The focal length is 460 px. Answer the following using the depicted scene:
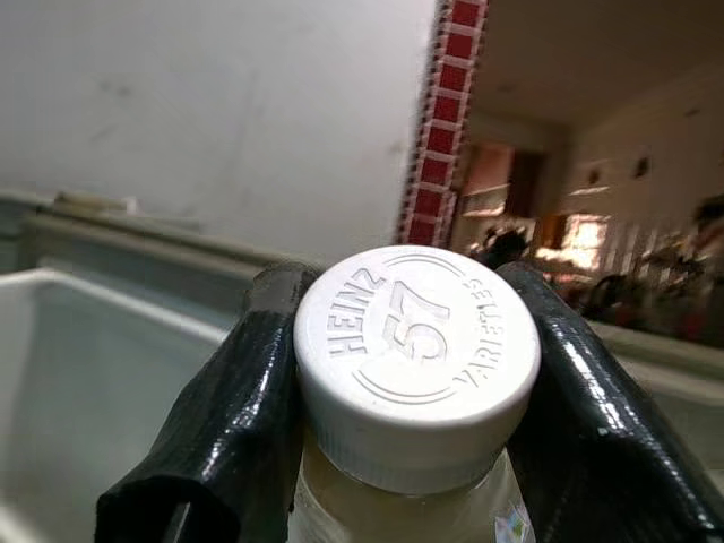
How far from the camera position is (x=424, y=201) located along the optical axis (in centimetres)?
74.1

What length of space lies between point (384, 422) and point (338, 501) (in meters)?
0.028

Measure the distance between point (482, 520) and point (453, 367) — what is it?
35mm

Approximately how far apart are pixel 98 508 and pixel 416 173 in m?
0.723

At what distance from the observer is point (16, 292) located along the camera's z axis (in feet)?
0.851

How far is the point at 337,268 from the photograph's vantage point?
0.253ft

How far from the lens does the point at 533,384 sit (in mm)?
62

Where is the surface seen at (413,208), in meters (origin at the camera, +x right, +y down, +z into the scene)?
(0.086, -0.093, 0.746)

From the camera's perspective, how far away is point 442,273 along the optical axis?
76mm

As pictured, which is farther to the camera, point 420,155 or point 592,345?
point 420,155

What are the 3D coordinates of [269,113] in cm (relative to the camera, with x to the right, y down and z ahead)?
(-15.1, -25.1, 74.7)

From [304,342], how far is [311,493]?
3.1 centimetres

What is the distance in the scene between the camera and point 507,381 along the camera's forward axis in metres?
0.061

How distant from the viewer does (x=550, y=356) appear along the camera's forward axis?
0.065m

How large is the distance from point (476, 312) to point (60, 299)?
0.278 m

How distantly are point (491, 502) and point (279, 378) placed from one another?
46 mm

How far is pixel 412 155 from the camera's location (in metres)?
0.750

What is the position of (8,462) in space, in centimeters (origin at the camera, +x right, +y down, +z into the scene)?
(-20.4, 11.4, 26.2)

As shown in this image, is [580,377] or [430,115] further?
[430,115]

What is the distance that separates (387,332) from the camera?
0.218 ft

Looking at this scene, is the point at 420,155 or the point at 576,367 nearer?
the point at 576,367
